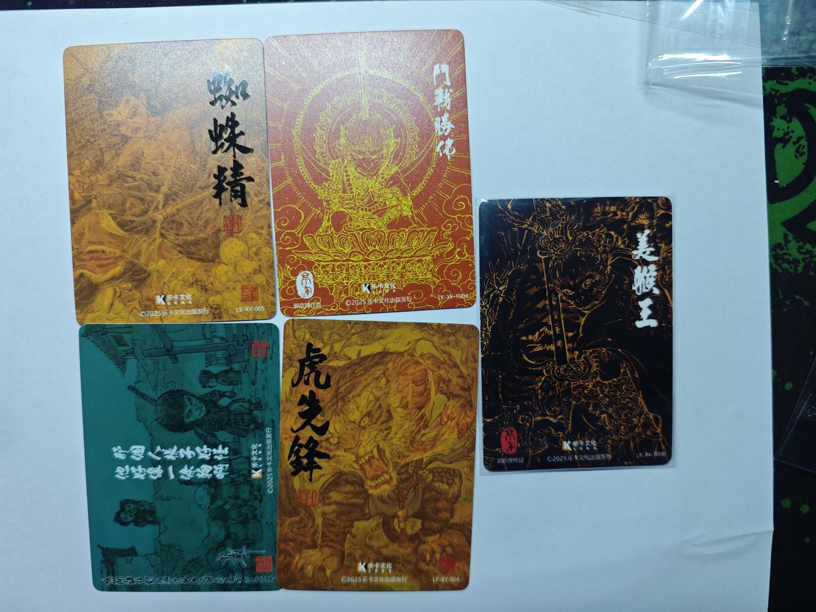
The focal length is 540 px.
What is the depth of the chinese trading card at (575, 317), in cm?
17.6
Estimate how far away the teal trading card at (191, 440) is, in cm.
17.6
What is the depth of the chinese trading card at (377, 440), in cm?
17.7
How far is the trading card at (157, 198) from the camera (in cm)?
17.2
